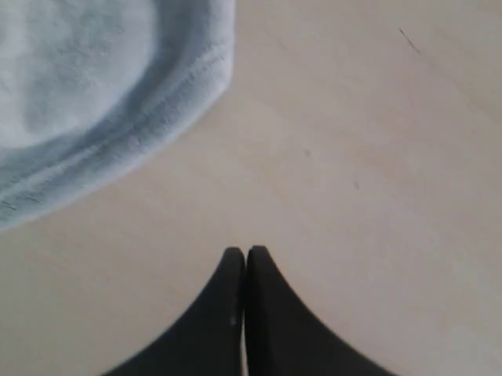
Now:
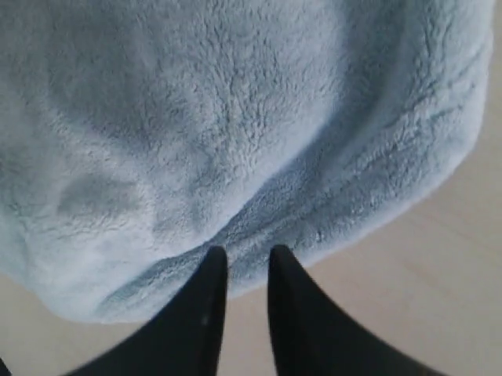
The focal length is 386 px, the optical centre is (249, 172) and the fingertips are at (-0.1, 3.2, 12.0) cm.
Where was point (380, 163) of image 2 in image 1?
[184, 86]
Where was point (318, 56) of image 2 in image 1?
[145, 21]
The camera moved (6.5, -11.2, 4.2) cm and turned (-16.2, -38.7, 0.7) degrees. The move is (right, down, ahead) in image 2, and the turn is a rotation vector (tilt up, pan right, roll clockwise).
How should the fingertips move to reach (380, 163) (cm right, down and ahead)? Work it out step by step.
Same point in image 1: (184, 86)
Lens distortion: small
With the camera's turn undone = (184, 86) rotated by (16.2, 38.7, -0.7) degrees = (474, -67)
Parallax in y = -67 - 163 = -230 px
Pixels from centre = -67 - 172 = -239 px
Depth = (focal length * move down - pixels from centre * move ahead) / parallax = (386 * (-11.2) - (-239) * 4.2) / (-230) = (-4323.2 - (-1003.8)) / (-230) = -3319.4 / (-230) = 14.4 cm
Right of the camera = (x - centre x) * depth / focal length = (380 - 249) * 14.4 / 386 = 4.9 cm
Down from the camera = (y - centre y) * depth / focal length = (163 - 172) * 14.4 / 386 = -0.3 cm
From the fingertips = (right, down, depth) - fingertips = (4.9, -0.3, 14.4) - (-0.1, 3.2, 12.0) = (5.0, -3.5, 2.4) cm
Between the fingers? no
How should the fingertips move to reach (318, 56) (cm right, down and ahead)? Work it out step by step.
Same point in image 1: (145, 21)
Lens distortion: small
With the camera's turn undone = (145, 21) rotated by (16.2, 38.7, -0.7) degrees = (422, -142)
Parallax in y = -142 - 56 = -198 px
Pixels from centre = -142 - 172 = -314 px
Depth = (focal length * move down - pixels from centre * move ahead) / parallax = (386 * (-11.2) - (-314) * 4.2) / (-198) = (-4323.2 - (-1318.8)) / (-198) = -3004.4 / (-198) = 15.2 cm
Right of the camera = (x - centre x) * depth / focal length = (318 - 249) * 15.2 / 386 = 2.7 cm
Down from the camera = (y - centre y) * depth / focal length = (56 - 172) * 15.2 / 386 = -4.6 cm
From the fingertips = (right, down, depth) - fingertips = (2.7, -4.6, 15.2) - (-0.1, 3.2, 12.0) = (2.8, -7.8, 3.2) cm
Between the fingers? no
